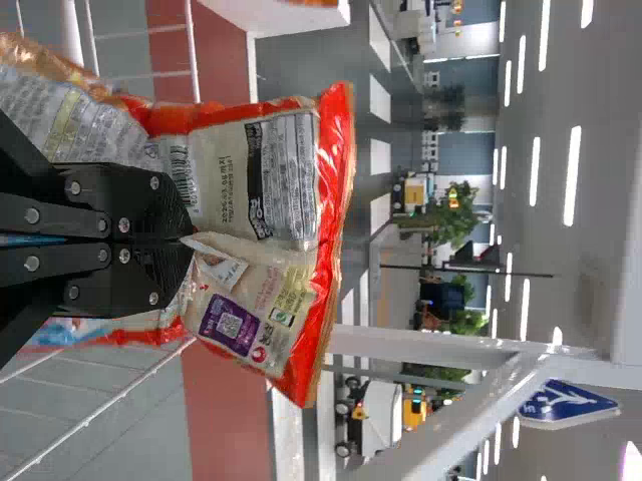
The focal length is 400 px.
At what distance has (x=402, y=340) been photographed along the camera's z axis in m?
0.24

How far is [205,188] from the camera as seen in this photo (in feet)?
0.59

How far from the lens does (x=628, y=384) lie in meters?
0.21

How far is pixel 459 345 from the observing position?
23.4 centimetres

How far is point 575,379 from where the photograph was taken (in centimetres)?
21.8

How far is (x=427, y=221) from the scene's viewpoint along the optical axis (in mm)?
6895

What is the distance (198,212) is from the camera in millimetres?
183

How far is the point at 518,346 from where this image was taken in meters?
0.23

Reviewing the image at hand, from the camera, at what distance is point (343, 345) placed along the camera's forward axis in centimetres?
25.6
